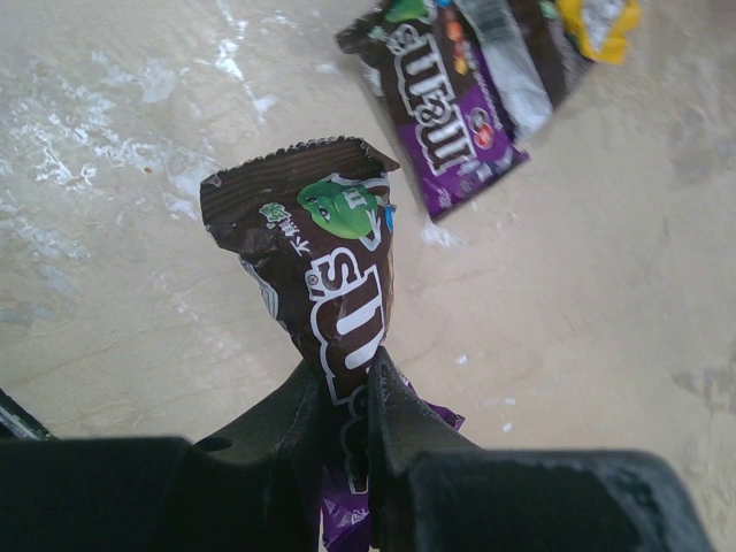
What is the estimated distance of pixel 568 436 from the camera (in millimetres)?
335

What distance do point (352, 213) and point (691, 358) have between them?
349mm

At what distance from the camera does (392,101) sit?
0.695 ft

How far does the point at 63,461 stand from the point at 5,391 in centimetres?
27.3

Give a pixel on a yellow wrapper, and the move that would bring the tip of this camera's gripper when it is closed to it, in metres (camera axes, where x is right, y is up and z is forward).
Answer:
(598, 23), offset (0.117, 0.149, 0.065)

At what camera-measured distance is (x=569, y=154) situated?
0.264 m

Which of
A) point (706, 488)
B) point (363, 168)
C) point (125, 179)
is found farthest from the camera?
point (706, 488)

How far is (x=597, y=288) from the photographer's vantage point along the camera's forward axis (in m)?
0.299

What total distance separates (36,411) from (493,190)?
0.936ft

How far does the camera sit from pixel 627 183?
0.278m

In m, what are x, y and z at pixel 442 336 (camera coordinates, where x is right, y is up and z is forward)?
(0.043, -0.036, 0.284)

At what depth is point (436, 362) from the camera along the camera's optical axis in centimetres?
28.9

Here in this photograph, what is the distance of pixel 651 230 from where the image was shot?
0.964ft

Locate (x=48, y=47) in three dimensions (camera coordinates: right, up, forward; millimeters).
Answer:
(-143, 102, 194)

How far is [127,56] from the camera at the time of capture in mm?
201

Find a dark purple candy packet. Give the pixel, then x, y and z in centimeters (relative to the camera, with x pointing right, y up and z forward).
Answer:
(339, 282), at (-0.8, -0.1, 10.1)

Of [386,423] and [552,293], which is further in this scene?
[552,293]

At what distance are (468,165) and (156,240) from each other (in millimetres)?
165

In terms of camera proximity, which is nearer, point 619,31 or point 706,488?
point 619,31
